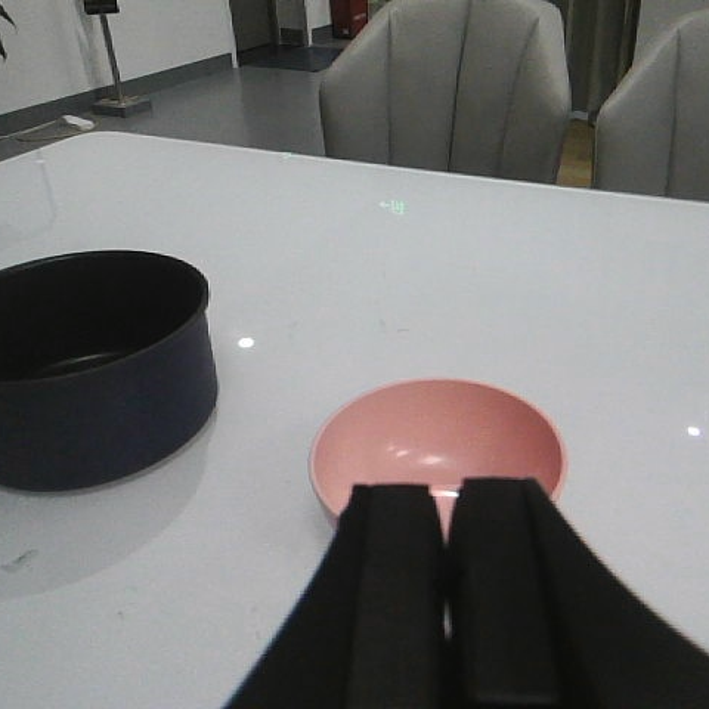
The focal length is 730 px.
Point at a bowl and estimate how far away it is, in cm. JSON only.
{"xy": [421, 432], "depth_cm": 43.6}
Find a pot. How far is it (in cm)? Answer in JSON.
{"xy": [89, 372], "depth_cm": 39.5}
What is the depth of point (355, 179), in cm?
92.6
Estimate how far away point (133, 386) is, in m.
0.41
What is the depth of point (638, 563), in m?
0.39
